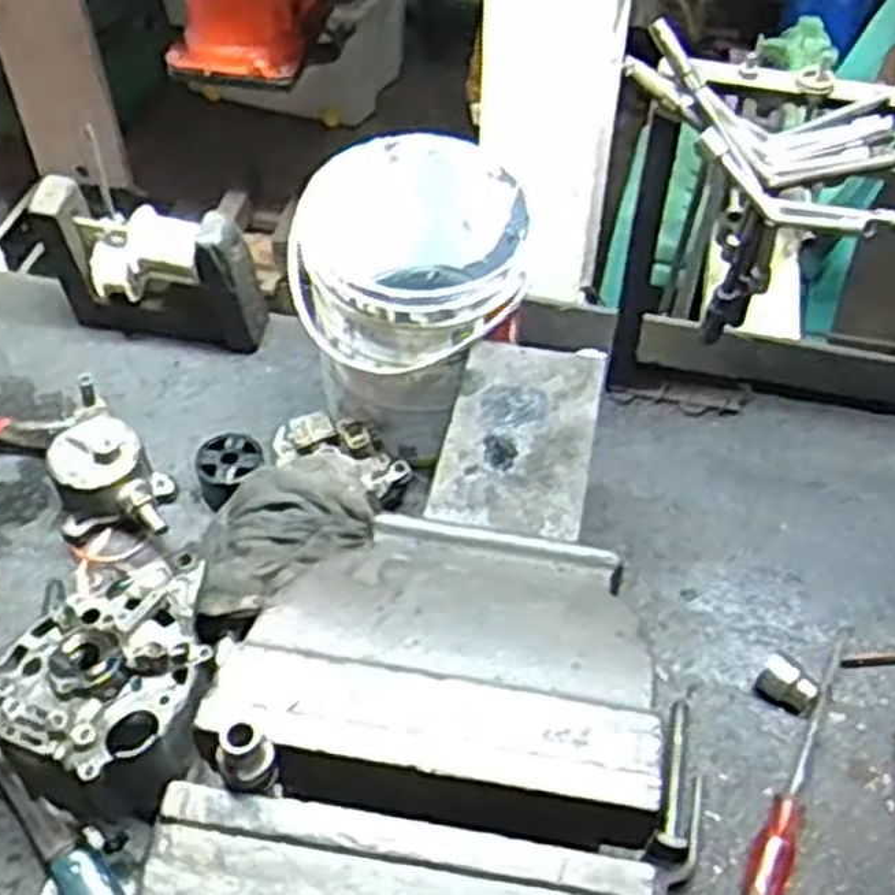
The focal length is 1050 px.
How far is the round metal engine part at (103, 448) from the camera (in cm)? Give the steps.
Edges: (83, 374), (83, 543)
True span ≈ 13.2 cm
Span in the image = 543 − 374 = 169 px
Distance = focal length × true span ÷ span in the image = 1050 × 13.2 ÷ 169 = 82.0 cm
